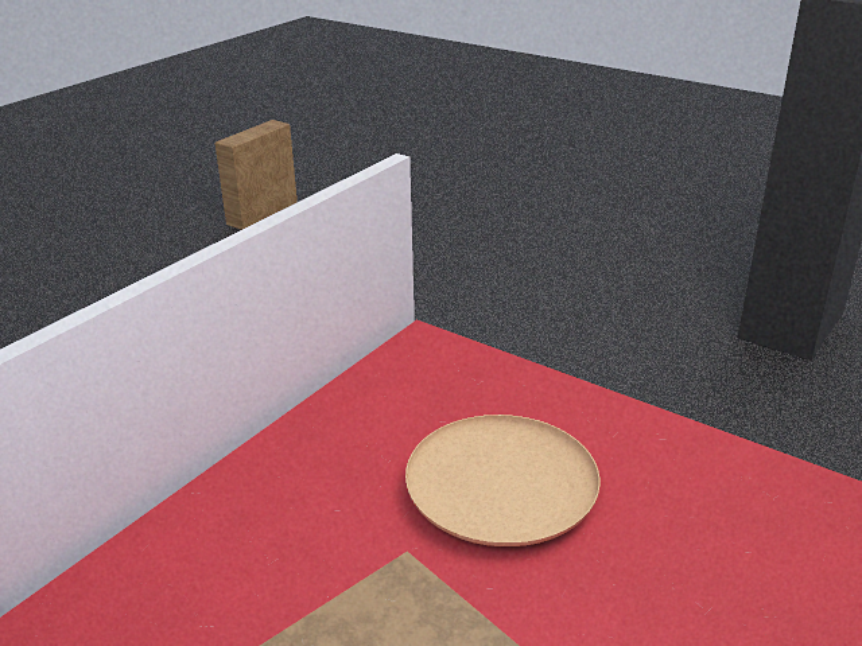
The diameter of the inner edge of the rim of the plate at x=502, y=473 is 19 centimeters.
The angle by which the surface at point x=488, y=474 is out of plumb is 90 deg.
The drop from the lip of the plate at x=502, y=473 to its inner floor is 2 centimeters.
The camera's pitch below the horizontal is 31 deg.
